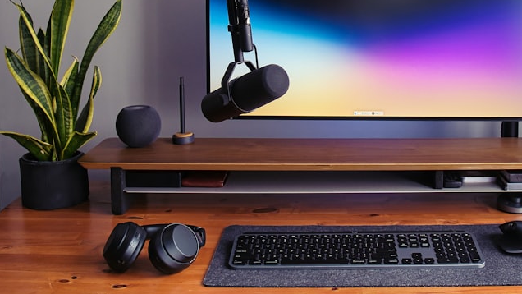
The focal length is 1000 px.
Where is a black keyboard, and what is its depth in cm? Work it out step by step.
Location: (354, 250)
Endpoints: (231, 253), (479, 250)
Span in pixels = sqrt((479 - 231)**2 + (253 - 250)**2) = 248 px
Real span ~ 43.6 cm
Depth = focal length * real span / span in pixels = 1000 * 43.6 / 248 = 175.8 cm
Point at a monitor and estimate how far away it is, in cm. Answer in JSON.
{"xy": [383, 22], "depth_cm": 204.3}
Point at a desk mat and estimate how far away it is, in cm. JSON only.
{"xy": [432, 276], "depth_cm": 168.6}
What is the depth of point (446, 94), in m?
2.058
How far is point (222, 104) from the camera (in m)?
1.398
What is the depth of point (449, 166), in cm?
192.8
